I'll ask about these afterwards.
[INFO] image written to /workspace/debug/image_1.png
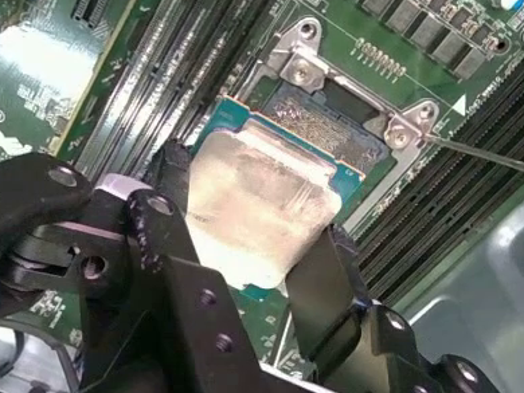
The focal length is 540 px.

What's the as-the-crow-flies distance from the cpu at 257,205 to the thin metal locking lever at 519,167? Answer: About 81 mm apart.
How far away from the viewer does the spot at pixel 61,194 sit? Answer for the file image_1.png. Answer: The spot at pixel 61,194 sits about 96 mm away.
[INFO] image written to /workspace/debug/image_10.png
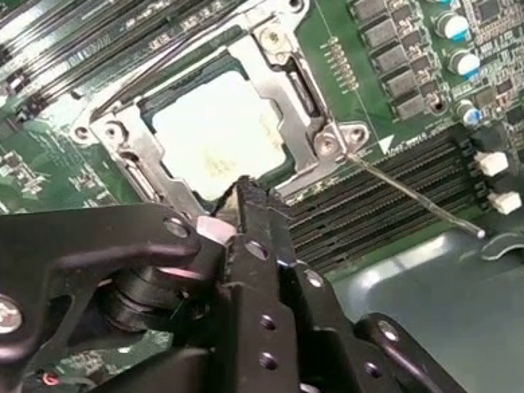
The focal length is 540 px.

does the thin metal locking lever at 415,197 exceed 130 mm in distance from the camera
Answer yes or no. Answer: Yes
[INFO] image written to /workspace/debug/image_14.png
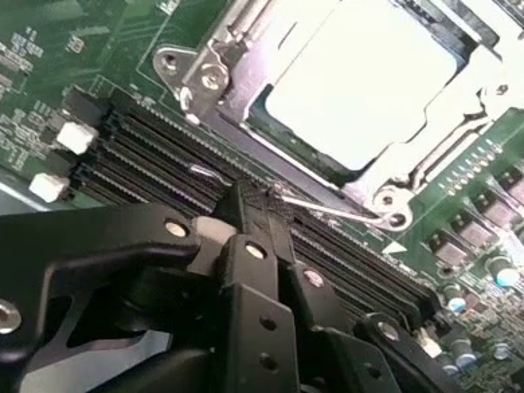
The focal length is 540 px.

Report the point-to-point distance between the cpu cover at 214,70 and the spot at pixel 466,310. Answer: That's roughly 136 mm.
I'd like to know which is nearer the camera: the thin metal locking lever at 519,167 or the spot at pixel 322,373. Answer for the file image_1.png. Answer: The spot at pixel 322,373 is in front.
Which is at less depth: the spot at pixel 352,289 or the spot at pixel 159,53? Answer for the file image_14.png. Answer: The spot at pixel 159,53 is nearer the lens.
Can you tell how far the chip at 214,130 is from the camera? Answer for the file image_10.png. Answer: Depth: 205 mm.
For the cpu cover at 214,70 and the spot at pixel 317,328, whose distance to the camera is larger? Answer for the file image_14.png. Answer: Farther: the cpu cover at 214,70
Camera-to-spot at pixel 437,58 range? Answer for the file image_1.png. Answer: The depth is 196 mm.
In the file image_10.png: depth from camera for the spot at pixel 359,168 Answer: 226 mm or so.
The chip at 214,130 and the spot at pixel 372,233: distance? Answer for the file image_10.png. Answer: 86 mm
